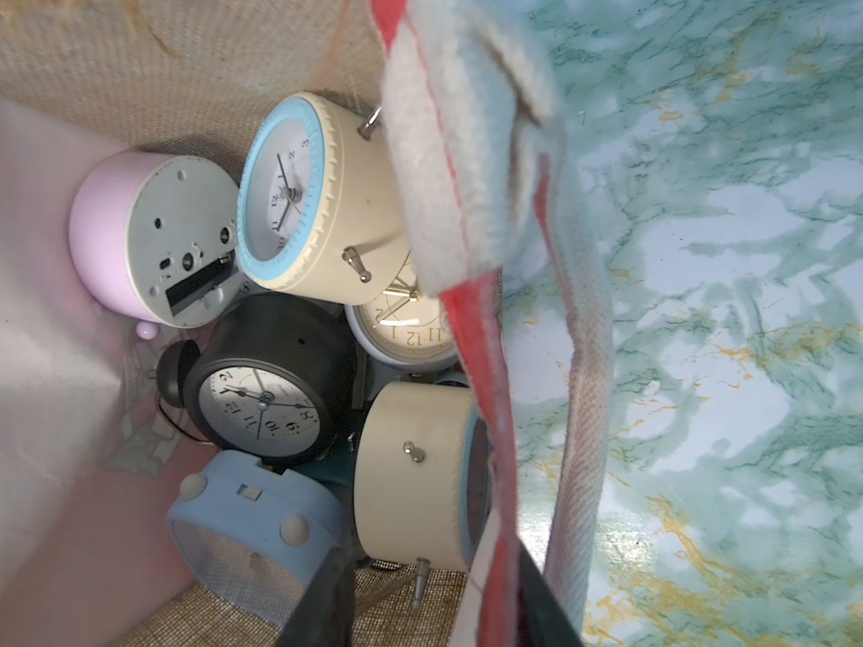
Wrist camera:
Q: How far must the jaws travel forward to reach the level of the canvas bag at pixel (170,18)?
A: Depth-wise, along the approach, the canvas bag at pixel (170,18) lies in front of the fingers by 3.0 inches.
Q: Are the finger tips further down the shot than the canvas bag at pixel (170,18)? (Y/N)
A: Y.
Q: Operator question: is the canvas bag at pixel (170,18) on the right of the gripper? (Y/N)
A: N.
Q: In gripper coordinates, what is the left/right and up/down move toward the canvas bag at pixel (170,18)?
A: The alignment correction needed for the canvas bag at pixel (170,18) in gripper coordinates is 2.6 inches to the left and 4.1 inches up.
